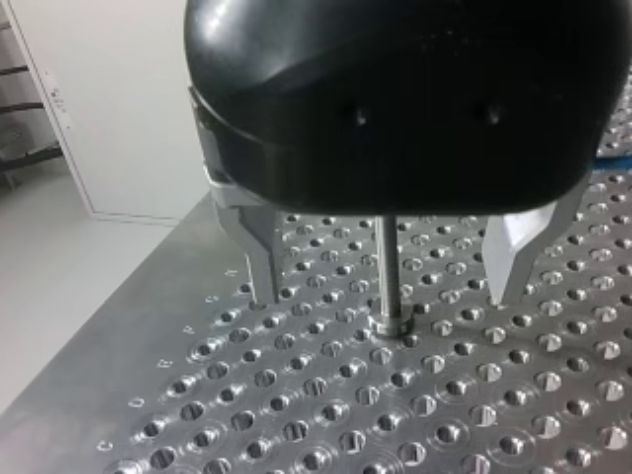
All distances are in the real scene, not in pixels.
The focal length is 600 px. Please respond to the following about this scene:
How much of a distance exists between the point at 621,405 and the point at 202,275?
185 millimetres

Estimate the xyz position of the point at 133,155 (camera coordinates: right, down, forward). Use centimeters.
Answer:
(-47.5, -21.3, 159.2)

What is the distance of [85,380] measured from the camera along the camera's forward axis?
23.9cm

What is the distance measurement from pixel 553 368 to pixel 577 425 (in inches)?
1.00

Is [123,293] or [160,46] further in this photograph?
[160,46]

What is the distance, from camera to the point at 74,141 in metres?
1.628

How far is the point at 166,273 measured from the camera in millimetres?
293

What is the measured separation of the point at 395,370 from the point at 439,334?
0.026m

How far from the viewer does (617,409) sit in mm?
195

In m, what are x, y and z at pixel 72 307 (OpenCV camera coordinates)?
(-0.573, 0.166, 1.439)

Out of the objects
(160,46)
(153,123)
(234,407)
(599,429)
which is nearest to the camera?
(599,429)

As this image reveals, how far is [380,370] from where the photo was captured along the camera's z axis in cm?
22.3

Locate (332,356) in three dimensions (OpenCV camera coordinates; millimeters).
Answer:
(7, 47, 233)

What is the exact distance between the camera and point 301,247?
0.973ft

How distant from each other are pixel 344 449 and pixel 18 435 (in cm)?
11.8

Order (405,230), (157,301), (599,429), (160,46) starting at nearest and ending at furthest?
(599,429) → (157,301) → (405,230) → (160,46)

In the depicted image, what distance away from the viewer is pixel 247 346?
9.57 inches

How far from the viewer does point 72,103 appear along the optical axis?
1.556 metres

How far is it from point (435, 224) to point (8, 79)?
1879mm

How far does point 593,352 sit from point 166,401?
0.158 metres

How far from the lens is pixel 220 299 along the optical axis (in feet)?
0.888

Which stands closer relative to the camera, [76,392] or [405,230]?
[76,392]

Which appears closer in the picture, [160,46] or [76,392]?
[76,392]
